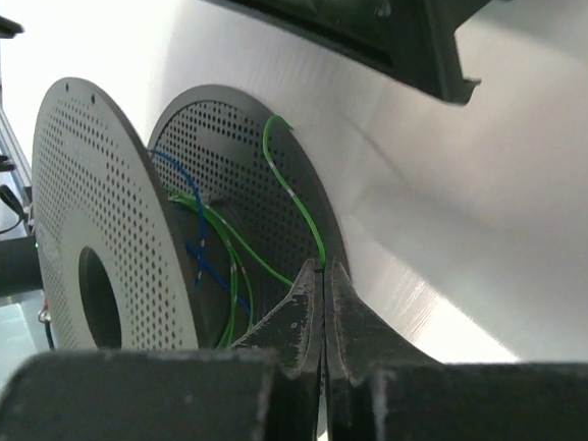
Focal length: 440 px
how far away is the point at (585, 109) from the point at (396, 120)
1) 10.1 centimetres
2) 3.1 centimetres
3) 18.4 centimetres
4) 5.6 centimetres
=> 4
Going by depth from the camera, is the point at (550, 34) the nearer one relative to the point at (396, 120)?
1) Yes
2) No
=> 1
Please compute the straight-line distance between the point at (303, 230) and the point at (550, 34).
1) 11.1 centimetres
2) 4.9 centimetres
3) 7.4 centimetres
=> 1
